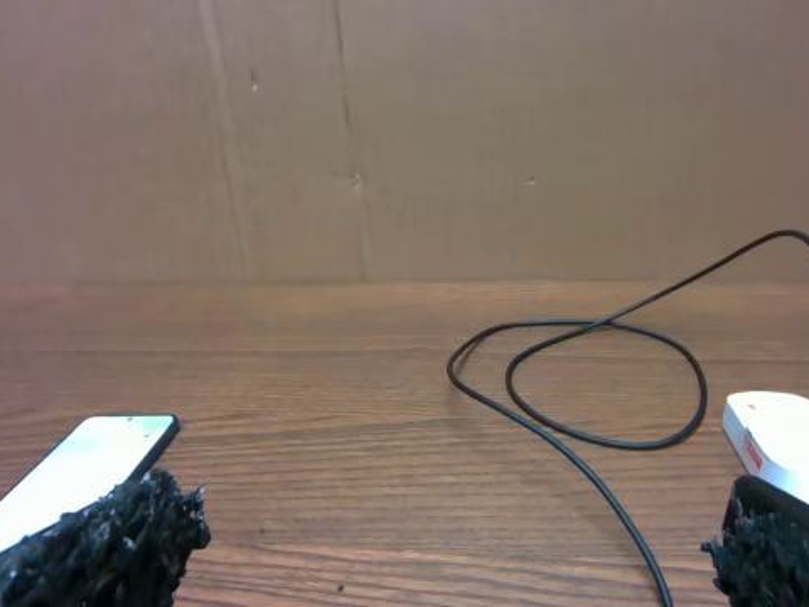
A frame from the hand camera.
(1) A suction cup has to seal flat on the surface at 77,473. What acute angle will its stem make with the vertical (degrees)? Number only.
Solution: 1
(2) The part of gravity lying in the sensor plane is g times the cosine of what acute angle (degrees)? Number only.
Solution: 26
